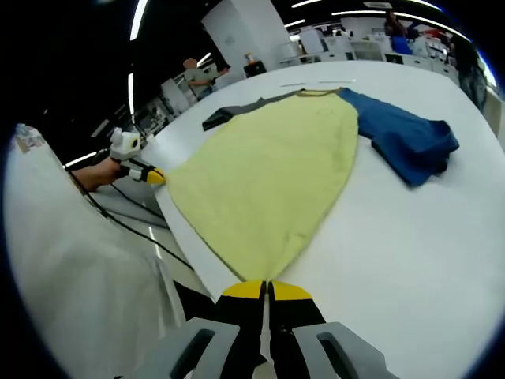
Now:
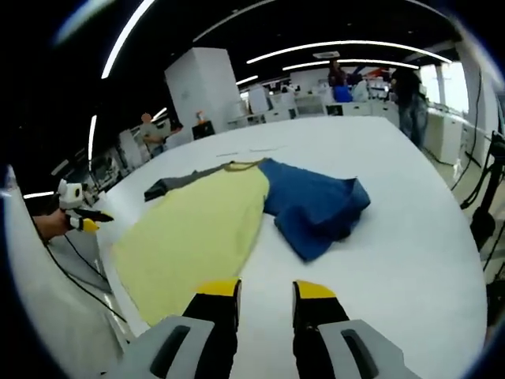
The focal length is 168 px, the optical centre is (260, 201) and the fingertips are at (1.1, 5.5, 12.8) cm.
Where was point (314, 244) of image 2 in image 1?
[417, 171]
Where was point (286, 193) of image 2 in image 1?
[374, 120]
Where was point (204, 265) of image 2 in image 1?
[296, 184]
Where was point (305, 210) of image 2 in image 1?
[402, 138]
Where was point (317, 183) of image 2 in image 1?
[404, 118]
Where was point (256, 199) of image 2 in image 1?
[347, 120]
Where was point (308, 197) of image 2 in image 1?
[398, 128]
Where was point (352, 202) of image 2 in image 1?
[449, 138]
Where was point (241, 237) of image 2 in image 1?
[339, 156]
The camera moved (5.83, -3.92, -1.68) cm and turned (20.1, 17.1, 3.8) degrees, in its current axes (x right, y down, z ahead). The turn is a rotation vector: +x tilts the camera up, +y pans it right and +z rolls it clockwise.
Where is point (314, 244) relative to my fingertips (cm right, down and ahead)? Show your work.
Match in image 1: (417, 171)
Lens distortion: too large to triangulate
Depth ≈ 17.9 cm
Right of the camera ≈ 6.1 cm
Down from the camera ≈ 4.9 cm
From the fingertips = (right, down, depth) - fingertips = (6.1, 4.9, 17.9) - (1.1, 5.5, 12.8) = (5.0, -0.6, 5.1) cm
Between the fingers? no
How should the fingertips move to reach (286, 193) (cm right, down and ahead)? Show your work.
Match in image 1: (374, 120)
Lens distortion: too large to triangulate
Depth ≈ 28.2 cm
Right of the camera ≈ 4.3 cm
Down from the camera ≈ -1.5 cm
From the fingertips = (right, down, depth) - fingertips = (4.3, -1.5, 28.2) - (1.1, 5.5, 12.8) = (3.2, -7.0, 15.4) cm
Between the fingers? no
